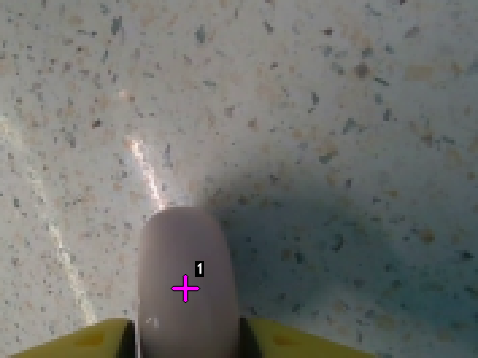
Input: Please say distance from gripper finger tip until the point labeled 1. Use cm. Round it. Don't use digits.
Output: Two centimetres.
